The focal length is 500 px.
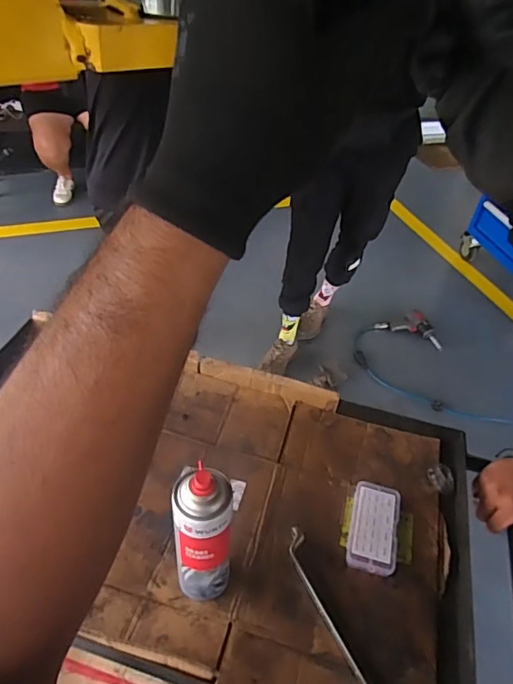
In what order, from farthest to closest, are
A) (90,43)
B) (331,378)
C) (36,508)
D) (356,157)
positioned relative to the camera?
(331,378)
(356,157)
(90,43)
(36,508)

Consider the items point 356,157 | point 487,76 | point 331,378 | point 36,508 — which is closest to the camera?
point 36,508

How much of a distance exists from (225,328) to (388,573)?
1.72m

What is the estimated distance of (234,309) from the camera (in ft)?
7.46

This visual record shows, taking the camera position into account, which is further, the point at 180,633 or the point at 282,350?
the point at 282,350

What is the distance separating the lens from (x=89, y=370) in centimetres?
20.0

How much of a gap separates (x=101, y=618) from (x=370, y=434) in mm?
484

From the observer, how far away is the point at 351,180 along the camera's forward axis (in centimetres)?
175.0

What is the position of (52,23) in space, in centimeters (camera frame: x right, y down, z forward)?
(-12.1, -19.0, 29.6)

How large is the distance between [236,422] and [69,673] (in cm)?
85.2

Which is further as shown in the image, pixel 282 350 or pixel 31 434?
pixel 282 350

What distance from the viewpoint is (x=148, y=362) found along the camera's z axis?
209mm

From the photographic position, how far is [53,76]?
313mm

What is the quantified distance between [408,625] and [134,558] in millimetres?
363

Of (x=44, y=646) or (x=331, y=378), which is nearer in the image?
(x=44, y=646)

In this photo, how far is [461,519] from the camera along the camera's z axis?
0.73m

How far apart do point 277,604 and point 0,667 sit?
497mm

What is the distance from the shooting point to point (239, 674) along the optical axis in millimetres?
576

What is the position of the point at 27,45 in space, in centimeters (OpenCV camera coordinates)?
(-13.6, -17.6, 29.6)

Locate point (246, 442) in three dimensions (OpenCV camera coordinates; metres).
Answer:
(-0.016, 0.163, 0.807)

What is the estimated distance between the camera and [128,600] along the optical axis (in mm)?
624

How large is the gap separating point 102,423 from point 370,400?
5.886 feet

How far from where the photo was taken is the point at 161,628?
60.3 centimetres
